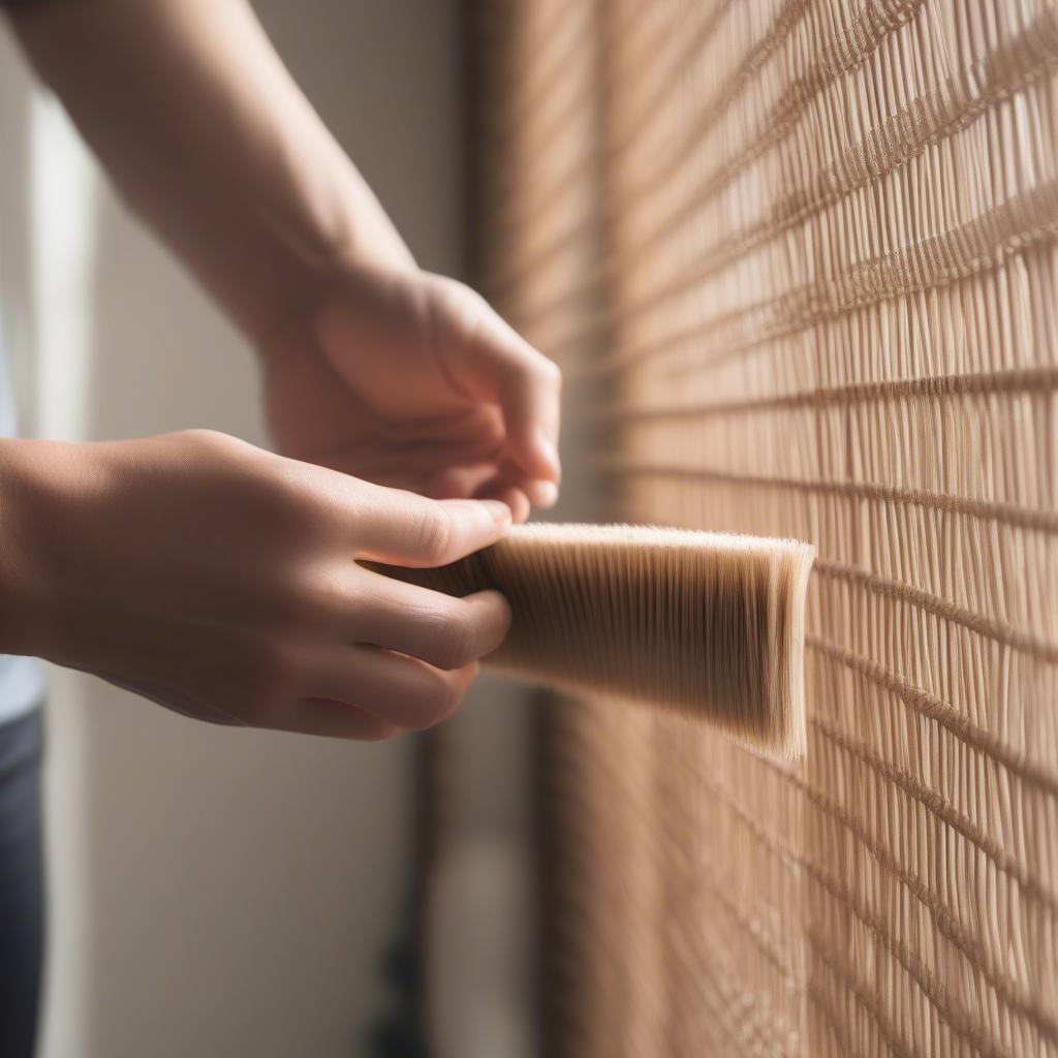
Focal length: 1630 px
What's the camera's distance to the brush near <653, 621>? [mm] Format: JSON
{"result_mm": 565}
Checking: how far is pixel <1007, 590> from my camera right now? [mm] Format: JSON
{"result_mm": 500}
Range to pixel <132, 554>? [mm] Format: JSON
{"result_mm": 534}
